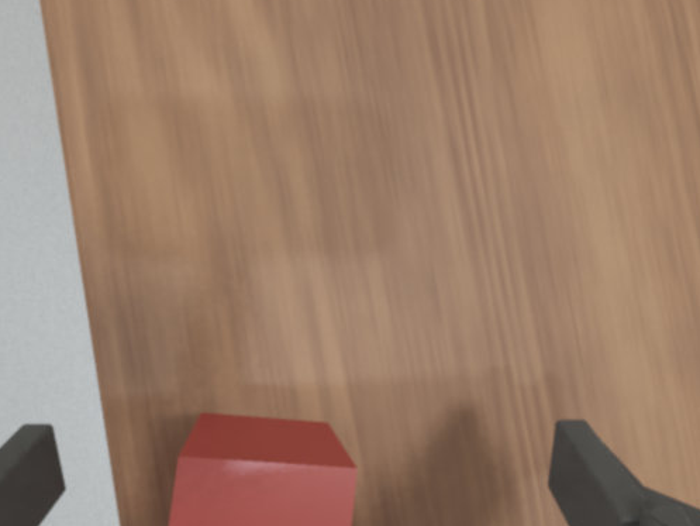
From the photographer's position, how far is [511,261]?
14.6cm

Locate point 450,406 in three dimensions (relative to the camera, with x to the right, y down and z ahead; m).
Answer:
(0.027, 0.038, 0.139)

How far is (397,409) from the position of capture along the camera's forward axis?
0.449 ft

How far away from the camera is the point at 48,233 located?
1.006 metres

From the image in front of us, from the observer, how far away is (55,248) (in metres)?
1.006

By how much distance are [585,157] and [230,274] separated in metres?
0.106

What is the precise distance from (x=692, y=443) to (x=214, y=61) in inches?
6.70

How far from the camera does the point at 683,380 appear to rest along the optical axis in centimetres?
15.3

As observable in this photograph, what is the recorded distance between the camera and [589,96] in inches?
6.10

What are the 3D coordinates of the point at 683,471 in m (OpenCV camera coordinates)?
(0.096, 0.060, 0.150)

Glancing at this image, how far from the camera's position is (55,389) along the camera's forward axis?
0.984m

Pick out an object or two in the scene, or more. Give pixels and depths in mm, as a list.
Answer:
- block (259,516): 91 mm

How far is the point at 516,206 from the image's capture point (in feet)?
0.485

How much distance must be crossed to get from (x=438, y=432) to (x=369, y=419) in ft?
0.063
